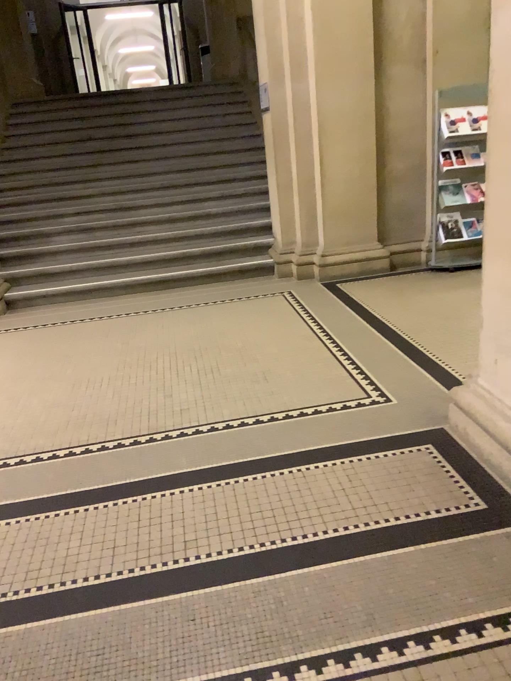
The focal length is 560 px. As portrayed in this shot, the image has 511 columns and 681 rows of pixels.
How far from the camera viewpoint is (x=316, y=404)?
305 centimetres

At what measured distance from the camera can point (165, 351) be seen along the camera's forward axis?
4062 millimetres

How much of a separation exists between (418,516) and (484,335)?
81cm

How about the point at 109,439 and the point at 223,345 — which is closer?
the point at 109,439

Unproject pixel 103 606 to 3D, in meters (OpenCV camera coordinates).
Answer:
(-0.49, 0.89, 1.85)

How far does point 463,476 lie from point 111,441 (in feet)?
5.53

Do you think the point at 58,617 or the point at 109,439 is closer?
the point at 58,617

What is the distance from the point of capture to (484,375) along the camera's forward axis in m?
2.44

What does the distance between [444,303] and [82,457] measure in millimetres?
3042

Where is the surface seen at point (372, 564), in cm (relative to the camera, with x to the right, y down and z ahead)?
(40, 78, 191)

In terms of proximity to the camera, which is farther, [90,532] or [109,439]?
[109,439]

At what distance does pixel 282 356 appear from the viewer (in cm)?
374

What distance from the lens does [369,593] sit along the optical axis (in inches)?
70.7

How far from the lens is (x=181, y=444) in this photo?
2805 mm

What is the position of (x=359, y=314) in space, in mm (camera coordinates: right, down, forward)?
(823, -150, 4426)

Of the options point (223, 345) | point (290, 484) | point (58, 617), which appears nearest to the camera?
point (58, 617)

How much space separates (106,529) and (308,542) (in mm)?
800

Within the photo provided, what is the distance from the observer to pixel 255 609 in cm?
178

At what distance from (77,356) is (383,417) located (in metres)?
2.34

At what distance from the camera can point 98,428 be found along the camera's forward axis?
3043mm

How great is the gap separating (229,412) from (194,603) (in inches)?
52.2

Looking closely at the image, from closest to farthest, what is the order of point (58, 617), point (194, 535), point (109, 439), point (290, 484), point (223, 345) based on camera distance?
point (58, 617) → point (194, 535) → point (290, 484) → point (109, 439) → point (223, 345)

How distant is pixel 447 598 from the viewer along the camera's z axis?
1.74 metres
